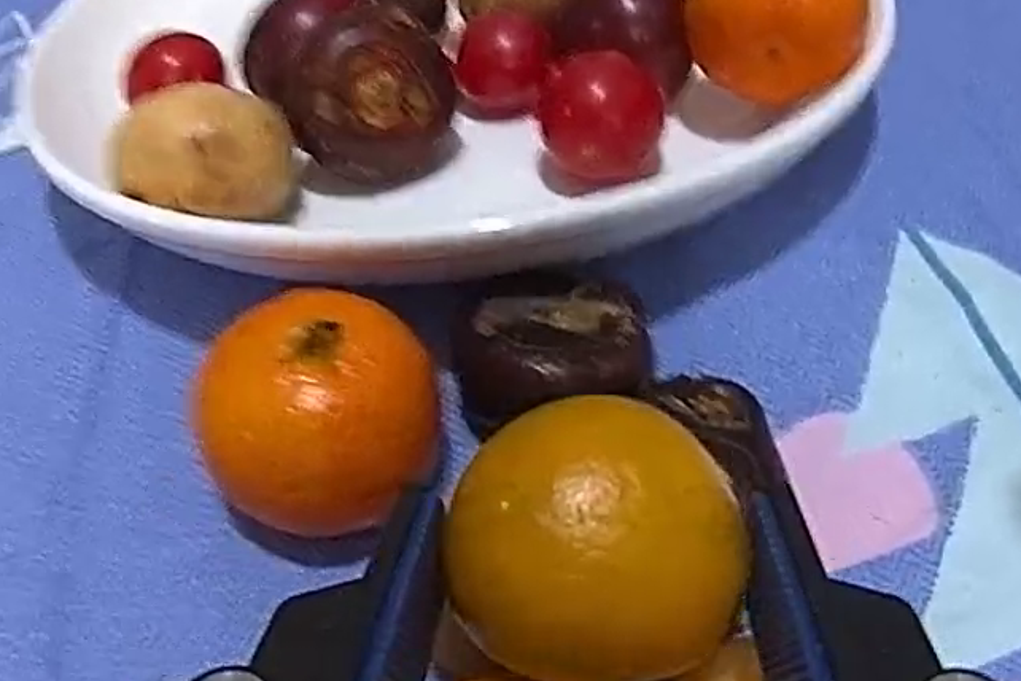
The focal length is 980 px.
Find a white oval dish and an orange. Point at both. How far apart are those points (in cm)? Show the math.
White oval dish: pixel (539, 225), depth ≈ 18.1 cm
Orange: pixel (318, 398), depth ≈ 15.6 cm
Offset in the image plane ≈ 4.6 cm
Depth offset = 18.1 - 15.6 = 2.5 cm
Distance = √(offset in the image plane² + depth offset²) = √(4.6² + 2.5²) = 5.2 cm
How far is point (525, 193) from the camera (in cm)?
23.7
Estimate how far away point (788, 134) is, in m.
0.202
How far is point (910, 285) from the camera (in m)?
0.224
